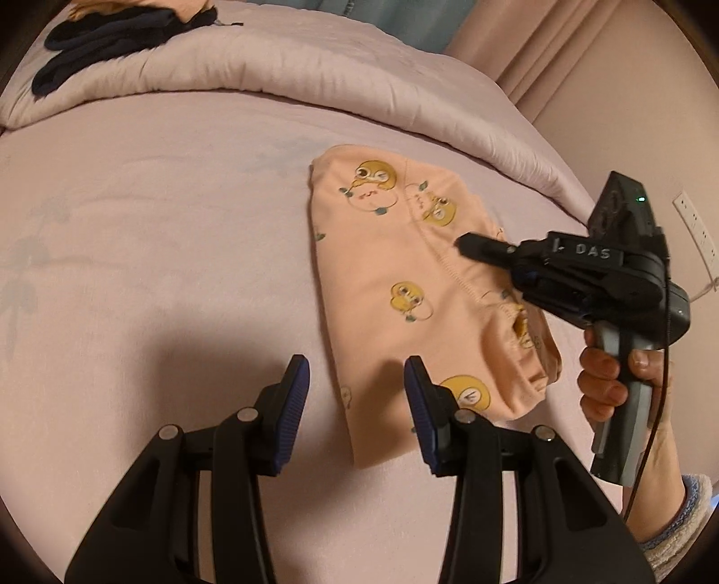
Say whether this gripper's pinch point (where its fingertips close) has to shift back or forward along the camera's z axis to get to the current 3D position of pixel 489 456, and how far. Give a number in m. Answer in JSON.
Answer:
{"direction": "back", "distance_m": 0.073}

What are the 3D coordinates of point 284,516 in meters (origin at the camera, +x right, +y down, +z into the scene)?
(-0.039, 0.114, 0.102)

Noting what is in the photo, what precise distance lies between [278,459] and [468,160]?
0.49 m

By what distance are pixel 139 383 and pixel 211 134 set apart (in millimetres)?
241

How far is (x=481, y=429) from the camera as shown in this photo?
6.8 centimetres

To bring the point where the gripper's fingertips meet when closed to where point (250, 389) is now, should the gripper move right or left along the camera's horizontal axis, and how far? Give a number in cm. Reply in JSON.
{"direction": "left", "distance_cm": 5.8}

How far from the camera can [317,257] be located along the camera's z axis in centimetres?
18.3

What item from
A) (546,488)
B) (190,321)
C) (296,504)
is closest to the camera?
(546,488)

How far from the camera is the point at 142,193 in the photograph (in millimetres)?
160

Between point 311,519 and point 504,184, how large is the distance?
20.95 inches

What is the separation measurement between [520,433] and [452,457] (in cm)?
2.5

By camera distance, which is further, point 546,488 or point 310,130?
point 310,130

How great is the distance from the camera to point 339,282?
0.17 m

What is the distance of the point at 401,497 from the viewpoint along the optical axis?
12.6 centimetres

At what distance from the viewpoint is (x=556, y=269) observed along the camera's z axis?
145mm

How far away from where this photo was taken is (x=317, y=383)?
0.485ft

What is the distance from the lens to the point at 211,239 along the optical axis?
167mm

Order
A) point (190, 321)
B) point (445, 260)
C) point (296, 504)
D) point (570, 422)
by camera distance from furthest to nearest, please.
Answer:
point (570, 422), point (445, 260), point (190, 321), point (296, 504)

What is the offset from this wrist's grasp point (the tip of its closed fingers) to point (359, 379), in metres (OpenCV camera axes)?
(0.000, 0.012, 0.012)

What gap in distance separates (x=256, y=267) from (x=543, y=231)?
462 mm

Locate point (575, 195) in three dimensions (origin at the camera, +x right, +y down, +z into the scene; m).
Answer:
(0.559, -0.253, 0.522)

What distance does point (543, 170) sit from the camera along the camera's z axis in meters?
0.45

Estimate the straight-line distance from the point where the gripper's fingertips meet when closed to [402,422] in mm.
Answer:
39

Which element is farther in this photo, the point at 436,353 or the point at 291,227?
the point at 291,227

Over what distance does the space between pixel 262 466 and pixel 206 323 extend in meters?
0.10

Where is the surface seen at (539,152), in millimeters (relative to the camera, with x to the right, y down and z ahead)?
(437, -342, 501)

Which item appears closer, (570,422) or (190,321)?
(190,321)
